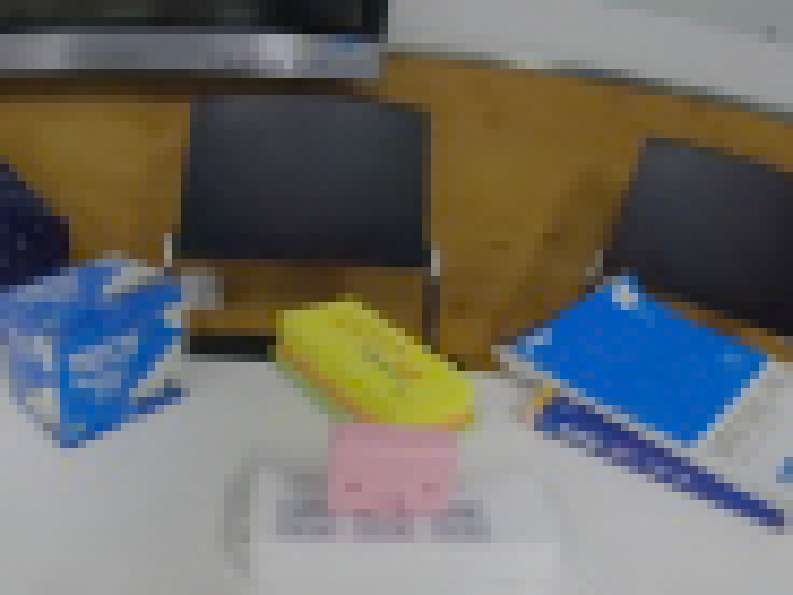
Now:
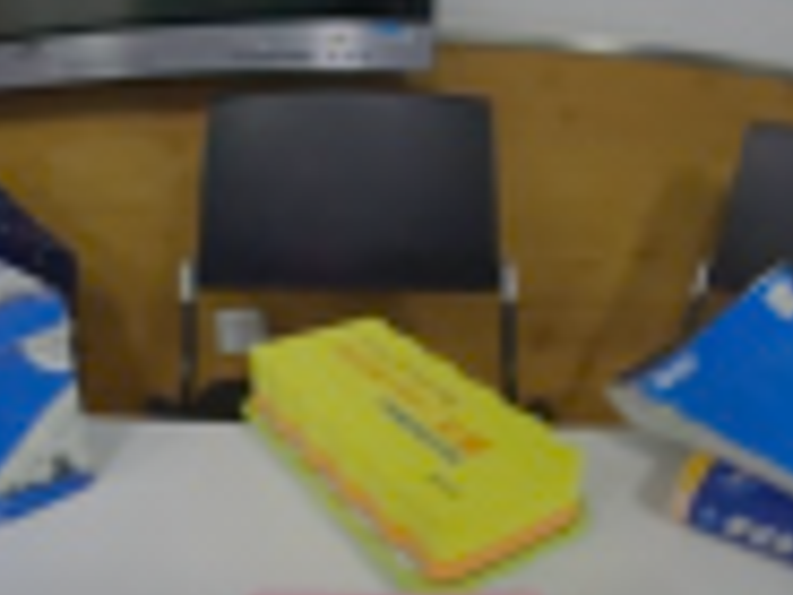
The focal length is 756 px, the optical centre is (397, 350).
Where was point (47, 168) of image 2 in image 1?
[38, 143]
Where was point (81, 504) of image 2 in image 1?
[182, 407]
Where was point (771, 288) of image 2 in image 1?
[615, 288]
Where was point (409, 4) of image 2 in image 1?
[364, 22]
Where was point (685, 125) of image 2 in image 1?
[594, 132]
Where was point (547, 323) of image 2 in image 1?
[464, 295]
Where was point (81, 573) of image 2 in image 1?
[192, 444]
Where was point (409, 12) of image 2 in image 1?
[363, 30]
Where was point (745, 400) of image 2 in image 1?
[580, 361]
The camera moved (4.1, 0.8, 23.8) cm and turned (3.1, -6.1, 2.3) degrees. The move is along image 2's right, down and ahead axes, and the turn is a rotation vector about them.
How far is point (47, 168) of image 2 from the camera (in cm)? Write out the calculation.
Same point in image 1: (38, 143)
Lens distortion: too large to triangulate
Depth by eye ≈ 127.3 cm
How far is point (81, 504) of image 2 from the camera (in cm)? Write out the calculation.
Same point in image 1: (182, 407)
Lens distortion: too large to triangulate
Depth by eye ≈ 31.0 cm
